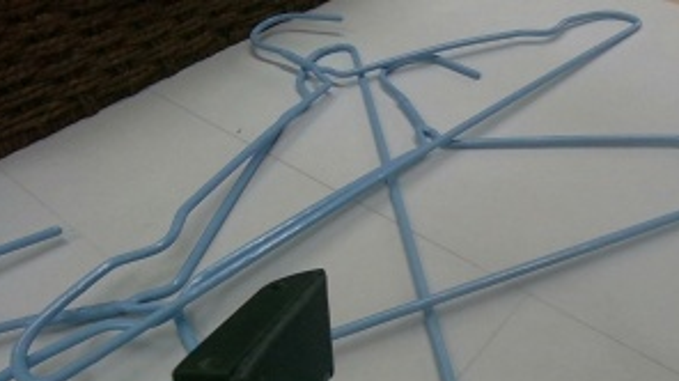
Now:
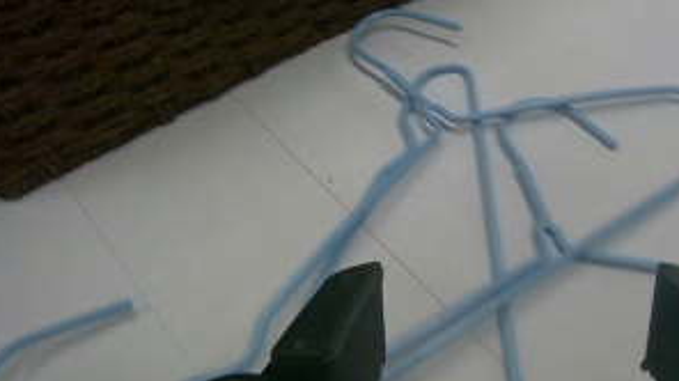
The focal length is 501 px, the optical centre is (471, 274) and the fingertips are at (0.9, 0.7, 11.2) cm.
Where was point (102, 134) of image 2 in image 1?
[29, 120]
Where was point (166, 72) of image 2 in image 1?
[85, 66]
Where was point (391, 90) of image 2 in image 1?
[289, 68]
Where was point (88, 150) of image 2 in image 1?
[17, 136]
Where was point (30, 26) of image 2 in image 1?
out of view
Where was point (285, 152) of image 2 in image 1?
[199, 120]
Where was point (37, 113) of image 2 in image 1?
out of view
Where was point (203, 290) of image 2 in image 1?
[128, 216]
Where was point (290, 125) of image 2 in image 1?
[202, 102]
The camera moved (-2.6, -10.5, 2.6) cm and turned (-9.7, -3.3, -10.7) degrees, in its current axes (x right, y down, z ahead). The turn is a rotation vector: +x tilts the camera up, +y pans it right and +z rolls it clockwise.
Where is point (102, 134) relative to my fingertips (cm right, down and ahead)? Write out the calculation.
In image 1: (29, 120)
Lens distortion: small
With the camera's turn undone = (29, 120) rotated by (9.7, 3.3, 10.7) degrees = (89, -51)
Shift in y = -51 - 134 = -185 px
Pixels from centre = -51 - 274 = -325 px
Depth = (focal length * move down - pixels from centre * move ahead) / shift = (501 * (-10.5) - (-325) * 2.6) / (-185) = (-5260.5 - (-845)) / (-185) = -4415.5 / (-185) = 23.9 cm
Right of the camera: about -17.9 cm
Down from the camera: about -6.8 cm
Offset = (right, down, depth) - fingertips = (-17.9, -6.8, 23.9) - (0.9, 0.7, 11.2) = (-18.8, -7.5, 12.7) cm
Is that point where the fingertips would close? no
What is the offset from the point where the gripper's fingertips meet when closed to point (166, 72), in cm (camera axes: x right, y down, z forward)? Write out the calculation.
In image 1: (85, 66)
Lens distortion: small
With the camera's turn undone = (85, 66) rotated by (9.7, 3.3, 10.7) degrees = (148, -103)
Shift in y = -103 - 72 = -175 px
Pixels from centre = -103 - 274 = -377 px
Depth = (focal length * move down - pixels from centre * move ahead) / shift = (501 * (-10.5) - (-377) * 2.6) / (-175) = (-5260.5 - (-980.2)) / (-175) = -4280.3 / (-175) = 24.5 cm
Right of the camera: about -15.1 cm
Down from the camera: about -10.0 cm
Offset = (right, down, depth) - fingertips = (-15.1, -10.0, 24.5) - (0.9, 0.7, 11.2) = (-16.0, -10.7, 13.3) cm
Is that point where the fingertips would close? no
